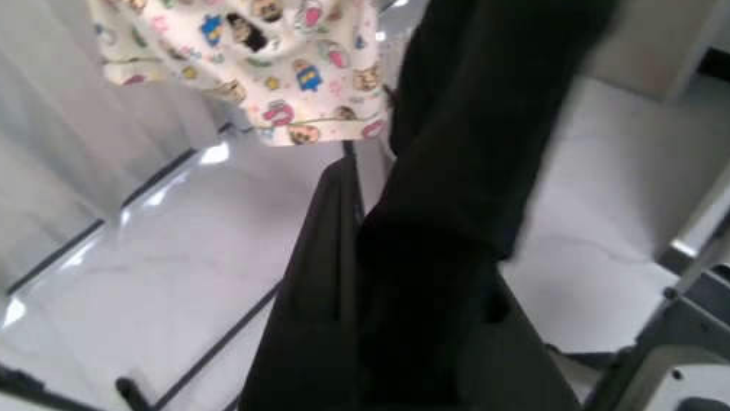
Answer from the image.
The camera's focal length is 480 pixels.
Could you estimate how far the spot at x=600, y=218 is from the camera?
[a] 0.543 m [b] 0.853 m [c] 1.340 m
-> c
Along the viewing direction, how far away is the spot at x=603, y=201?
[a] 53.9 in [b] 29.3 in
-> a
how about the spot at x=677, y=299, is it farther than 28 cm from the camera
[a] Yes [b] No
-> a
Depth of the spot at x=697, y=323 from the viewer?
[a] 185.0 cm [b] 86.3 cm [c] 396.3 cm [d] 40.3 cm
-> d
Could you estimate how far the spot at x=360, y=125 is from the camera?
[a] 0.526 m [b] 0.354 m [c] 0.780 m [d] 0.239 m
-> c
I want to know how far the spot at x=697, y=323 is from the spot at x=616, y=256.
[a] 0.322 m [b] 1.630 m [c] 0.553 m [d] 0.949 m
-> d
